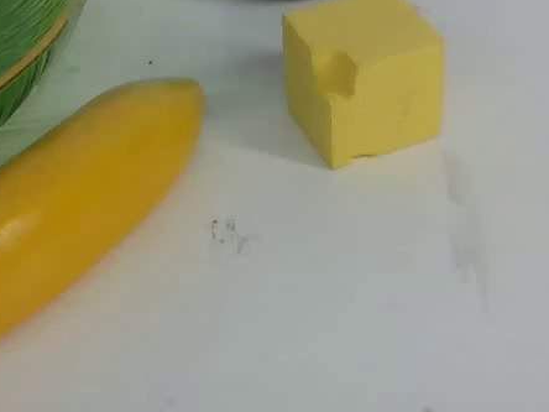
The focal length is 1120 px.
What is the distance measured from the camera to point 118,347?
11.36 inches

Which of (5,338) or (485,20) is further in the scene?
(485,20)

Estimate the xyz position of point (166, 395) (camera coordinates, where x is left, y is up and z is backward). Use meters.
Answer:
(0.026, -0.047, -0.276)

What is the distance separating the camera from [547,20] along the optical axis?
382 millimetres

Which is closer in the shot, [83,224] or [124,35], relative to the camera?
[83,224]

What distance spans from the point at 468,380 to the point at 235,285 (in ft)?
0.213

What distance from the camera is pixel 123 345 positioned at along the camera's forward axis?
11.35 inches

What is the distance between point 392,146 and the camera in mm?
337

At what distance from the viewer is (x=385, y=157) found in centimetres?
33.7

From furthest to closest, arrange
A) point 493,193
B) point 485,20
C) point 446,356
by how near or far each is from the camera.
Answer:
point 485,20
point 493,193
point 446,356

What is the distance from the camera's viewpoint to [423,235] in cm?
31.2

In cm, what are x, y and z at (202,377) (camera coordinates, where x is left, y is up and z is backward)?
(1.8, -4.3, -27.9)

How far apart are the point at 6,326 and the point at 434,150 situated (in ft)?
0.448

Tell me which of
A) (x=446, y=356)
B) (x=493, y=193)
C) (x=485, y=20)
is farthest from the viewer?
(x=485, y=20)

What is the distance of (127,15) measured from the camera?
1.332ft

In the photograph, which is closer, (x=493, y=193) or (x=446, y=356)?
(x=446, y=356)

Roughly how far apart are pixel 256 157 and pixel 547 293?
0.094 m

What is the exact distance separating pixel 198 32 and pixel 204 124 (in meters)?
0.052

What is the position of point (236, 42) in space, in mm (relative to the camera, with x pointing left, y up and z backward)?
(13, 56, -388)

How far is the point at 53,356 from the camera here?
28.7 cm

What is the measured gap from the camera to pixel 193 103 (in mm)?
331

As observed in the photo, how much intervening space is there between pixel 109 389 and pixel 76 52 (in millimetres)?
155

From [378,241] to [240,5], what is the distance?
13.0cm
